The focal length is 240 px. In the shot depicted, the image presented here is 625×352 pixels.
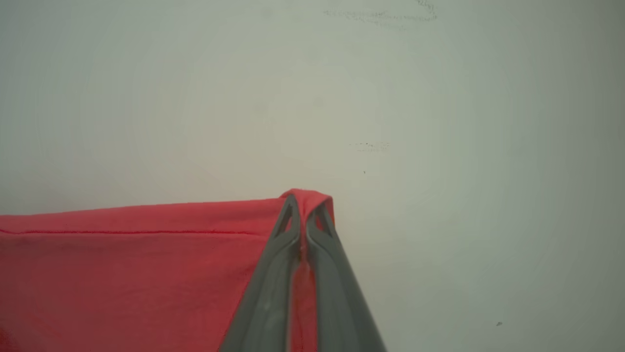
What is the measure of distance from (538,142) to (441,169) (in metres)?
0.078

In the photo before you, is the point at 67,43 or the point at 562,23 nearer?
the point at 562,23

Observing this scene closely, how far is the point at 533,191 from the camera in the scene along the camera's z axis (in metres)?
0.186

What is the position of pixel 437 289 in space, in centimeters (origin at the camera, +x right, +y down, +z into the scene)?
(10.0, 7.7, 19.1)

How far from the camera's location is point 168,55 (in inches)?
7.71

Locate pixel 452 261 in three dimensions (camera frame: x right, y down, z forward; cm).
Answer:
(11.2, 5.5, 19.2)

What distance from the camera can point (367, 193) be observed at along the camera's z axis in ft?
0.620

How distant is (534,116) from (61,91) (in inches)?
15.62

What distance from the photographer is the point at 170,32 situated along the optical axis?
0.642 feet

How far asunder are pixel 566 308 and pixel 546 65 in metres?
0.234

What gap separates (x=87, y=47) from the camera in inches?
7.90

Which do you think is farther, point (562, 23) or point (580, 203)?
point (580, 203)

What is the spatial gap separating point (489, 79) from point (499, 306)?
7.36 inches

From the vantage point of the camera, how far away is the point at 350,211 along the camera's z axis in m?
0.193

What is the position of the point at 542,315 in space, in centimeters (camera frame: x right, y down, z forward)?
(21.5, 11.5, 21.4)

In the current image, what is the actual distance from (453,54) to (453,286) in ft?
0.610

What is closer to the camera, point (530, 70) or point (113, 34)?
point (530, 70)

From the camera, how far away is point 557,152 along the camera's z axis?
0.177m

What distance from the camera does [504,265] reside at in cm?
20.4

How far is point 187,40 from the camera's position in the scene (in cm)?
19.5

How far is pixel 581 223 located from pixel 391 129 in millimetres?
204
